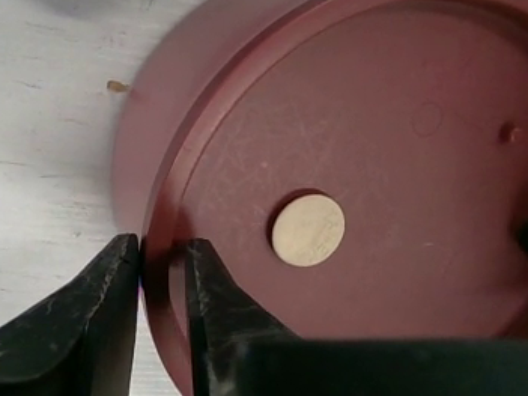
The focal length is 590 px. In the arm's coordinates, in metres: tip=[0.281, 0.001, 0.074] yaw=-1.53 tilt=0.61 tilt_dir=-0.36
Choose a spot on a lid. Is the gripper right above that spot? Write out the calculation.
Lid: at (363, 167)
Where the gripper would land: (161, 251)
Error right in the picture ≈ 0.056 m
Error up in the picture ≈ 0.018 m
Picture right, in the arm's axes = (cos(yaw), sin(yaw)) = (cos(-1.53), sin(-1.53)) = (0.041, -0.999)
Picture up, in the arm's axes = (-sin(yaw), cos(yaw)) = (0.999, 0.041)
Move = error right × picture right + error up × picture up = 0.056 × (0.041, -0.999) + 0.018 × (0.999, 0.041) = (0.020, -0.055) m
Goal = tip + move = (0.281, 0.001) + (0.020, -0.055) = (0.301, -0.054) m
Distance to move = √(0.020² + (-0.055)²) = 0.059 m
Lined up (within 0.02 m)? 0.059 ≥ 0.02, so no
